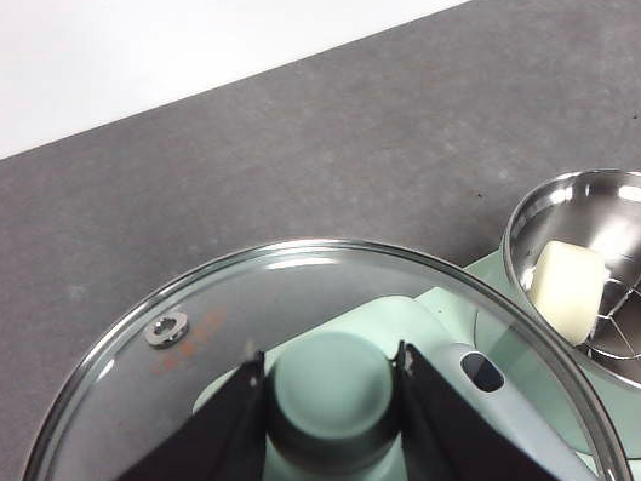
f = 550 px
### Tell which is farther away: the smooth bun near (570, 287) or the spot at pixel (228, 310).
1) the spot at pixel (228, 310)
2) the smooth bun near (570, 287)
2

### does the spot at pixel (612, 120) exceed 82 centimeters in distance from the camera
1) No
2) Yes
1

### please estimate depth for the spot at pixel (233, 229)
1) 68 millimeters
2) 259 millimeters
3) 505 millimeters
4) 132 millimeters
3

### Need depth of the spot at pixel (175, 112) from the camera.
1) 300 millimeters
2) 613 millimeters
2

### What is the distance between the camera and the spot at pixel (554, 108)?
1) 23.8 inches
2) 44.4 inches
1

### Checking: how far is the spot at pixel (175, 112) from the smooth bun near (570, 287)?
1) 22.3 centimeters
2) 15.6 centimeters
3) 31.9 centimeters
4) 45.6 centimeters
4

